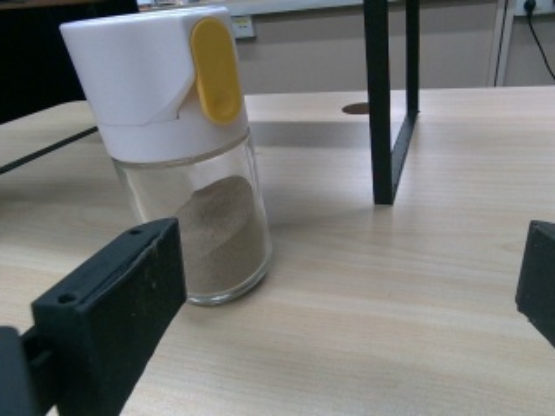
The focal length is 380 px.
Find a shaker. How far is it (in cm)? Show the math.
Position in the image: (184, 156)
Opposite edges: (117, 168), (250, 144)
Apparent size = √((250 - 117)² + (168 - 144)²) = 135 px
Physical size ≈ 6.6 cm
Distance from the camera = focal length × physical size / apparent size = 380 × 6.6 / 135 = 18.6 cm
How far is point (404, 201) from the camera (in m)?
0.301
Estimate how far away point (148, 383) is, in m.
0.174
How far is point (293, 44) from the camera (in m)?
1.455
